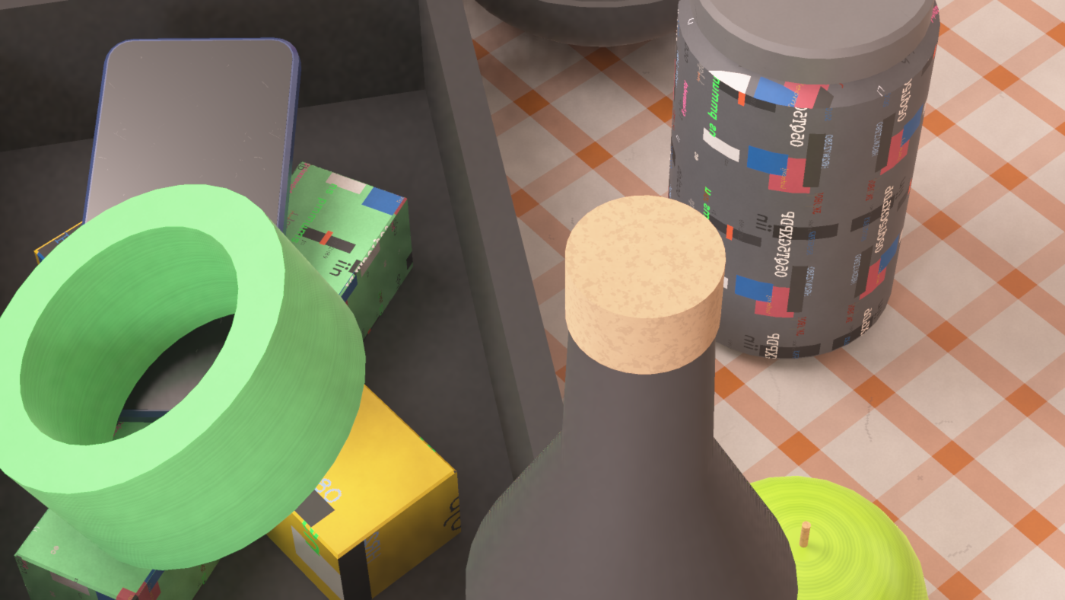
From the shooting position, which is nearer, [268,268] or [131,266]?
[268,268]

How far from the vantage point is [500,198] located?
0.71m

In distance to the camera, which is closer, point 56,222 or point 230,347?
point 230,347

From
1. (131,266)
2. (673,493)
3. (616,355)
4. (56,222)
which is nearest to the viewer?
(616,355)

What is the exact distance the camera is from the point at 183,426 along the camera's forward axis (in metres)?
0.60

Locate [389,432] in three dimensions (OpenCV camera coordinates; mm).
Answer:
(-47, 43, 696)

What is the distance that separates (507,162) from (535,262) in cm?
5.1

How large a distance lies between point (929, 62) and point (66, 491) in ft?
0.96

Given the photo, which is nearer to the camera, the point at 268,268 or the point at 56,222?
the point at 268,268

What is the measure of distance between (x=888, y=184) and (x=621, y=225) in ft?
1.02

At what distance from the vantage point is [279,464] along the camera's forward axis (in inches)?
24.32

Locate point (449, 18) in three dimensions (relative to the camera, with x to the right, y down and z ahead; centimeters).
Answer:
(-3.0, -10.0, 76.6)

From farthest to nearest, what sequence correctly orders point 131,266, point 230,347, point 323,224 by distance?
point 323,224 > point 131,266 > point 230,347

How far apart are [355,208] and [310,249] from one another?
0.02 m

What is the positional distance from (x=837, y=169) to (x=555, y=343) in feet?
0.45

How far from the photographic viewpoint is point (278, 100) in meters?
0.74

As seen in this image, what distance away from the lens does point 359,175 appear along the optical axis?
816 mm

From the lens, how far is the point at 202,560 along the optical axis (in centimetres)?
63.2

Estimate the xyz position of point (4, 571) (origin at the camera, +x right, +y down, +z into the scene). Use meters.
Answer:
(-0.174, 0.090, 0.708)

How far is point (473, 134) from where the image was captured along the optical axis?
0.73m

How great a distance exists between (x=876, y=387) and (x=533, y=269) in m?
0.13

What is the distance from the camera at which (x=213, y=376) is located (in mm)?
605

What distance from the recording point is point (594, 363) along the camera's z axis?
40.9cm
